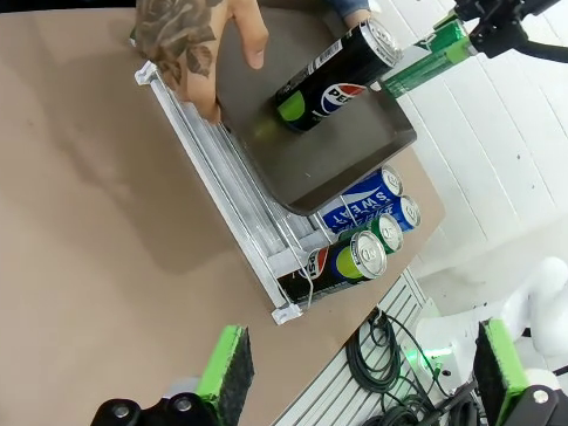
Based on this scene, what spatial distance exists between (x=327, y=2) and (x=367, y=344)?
66.3cm

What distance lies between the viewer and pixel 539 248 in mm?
1785

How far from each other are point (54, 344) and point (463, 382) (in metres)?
0.921

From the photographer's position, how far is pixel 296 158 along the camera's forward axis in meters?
0.472

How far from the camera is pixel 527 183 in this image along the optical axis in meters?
1.747

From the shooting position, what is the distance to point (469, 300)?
6.801ft

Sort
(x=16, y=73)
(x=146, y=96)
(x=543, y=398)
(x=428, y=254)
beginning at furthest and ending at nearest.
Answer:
(x=428, y=254)
(x=146, y=96)
(x=16, y=73)
(x=543, y=398)

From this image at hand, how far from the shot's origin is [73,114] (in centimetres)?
43.4

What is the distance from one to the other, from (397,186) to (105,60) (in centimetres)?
43.1

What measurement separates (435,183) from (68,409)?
77.98 inches

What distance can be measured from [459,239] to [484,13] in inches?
69.34

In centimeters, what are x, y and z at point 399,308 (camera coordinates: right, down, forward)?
(27.6, 23.0, 97.3)

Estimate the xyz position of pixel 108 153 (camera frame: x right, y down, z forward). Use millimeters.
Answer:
(-199, -66, 450)

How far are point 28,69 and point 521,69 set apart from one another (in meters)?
1.821

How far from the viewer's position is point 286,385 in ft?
1.625

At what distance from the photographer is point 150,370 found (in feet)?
1.278

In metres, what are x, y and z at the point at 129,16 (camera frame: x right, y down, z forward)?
(-0.229, -0.284, 0.547)

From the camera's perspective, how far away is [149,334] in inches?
15.94

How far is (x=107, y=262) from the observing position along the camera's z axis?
1.325 feet

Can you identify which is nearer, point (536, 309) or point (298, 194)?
point (298, 194)

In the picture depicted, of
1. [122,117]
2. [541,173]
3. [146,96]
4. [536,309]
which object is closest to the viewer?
[122,117]

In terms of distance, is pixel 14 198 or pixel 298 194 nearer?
pixel 14 198
